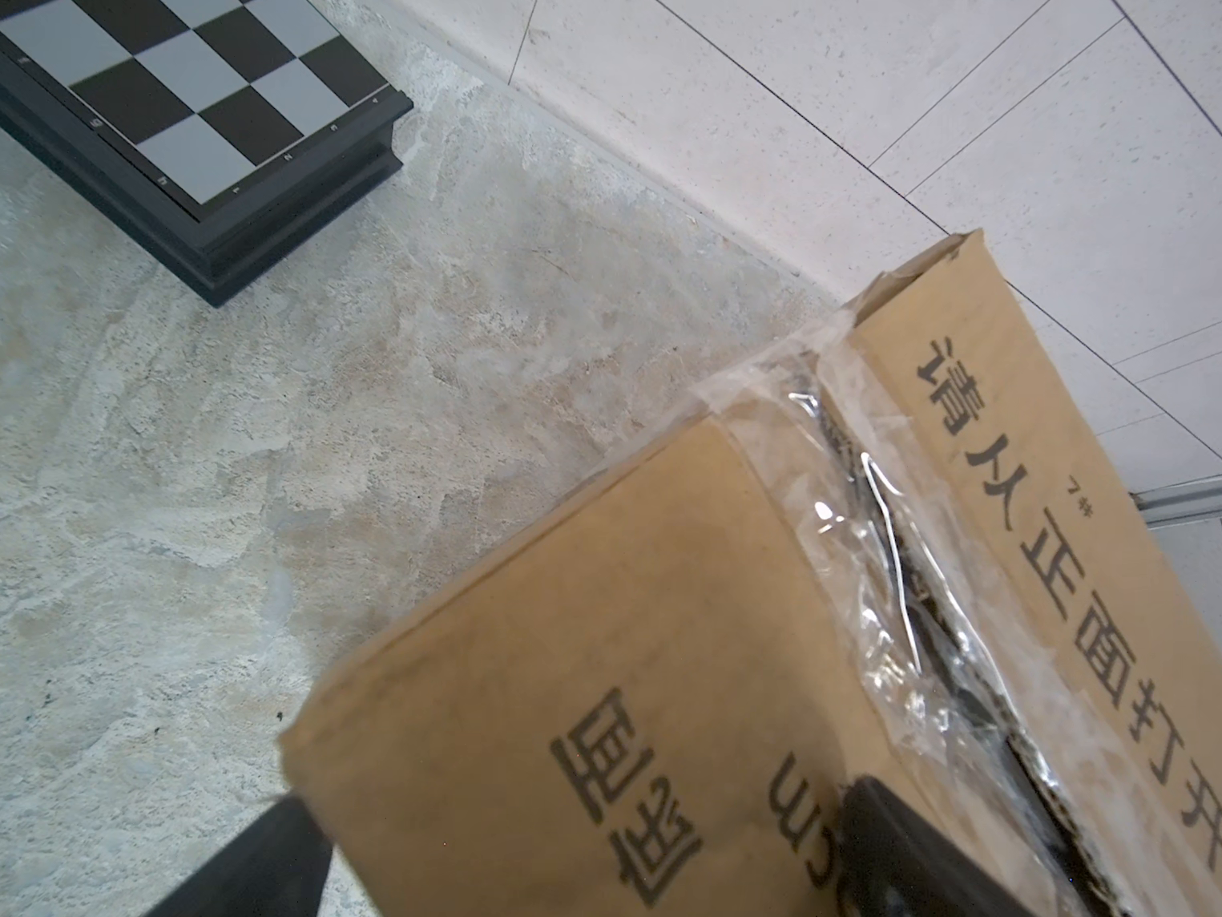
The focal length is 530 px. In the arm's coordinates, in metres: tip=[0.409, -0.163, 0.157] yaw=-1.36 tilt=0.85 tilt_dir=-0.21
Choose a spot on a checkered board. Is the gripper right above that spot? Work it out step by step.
Checkered board: at (211, 78)
Where the gripper would land: (579, 810)
Offset right in the image: about -0.109 m
Offset up in the image: about 0.239 m
Image right, in the arm's axes = (cos(yaw), sin(yaw)) = (cos(-1.36), sin(-1.36)) = (0.209, -0.978)
Image up, in the arm's axes = (-sin(yaw), cos(yaw)) = (0.978, 0.209)
Move = offset right * image right + offset up * image up = -0.109 * (0.209, -0.978) + 0.239 * (0.978, 0.209) = (0.211, 0.157) m
Target = tip + move = (0.409, -0.163) + (0.211, 0.157) = (0.620, -0.006) m
Distance to move = sqrt(0.211^2 + 0.157^2) = 0.263 m
Lined up (within 0.02 m)? 0.263 >= 0.02, so no
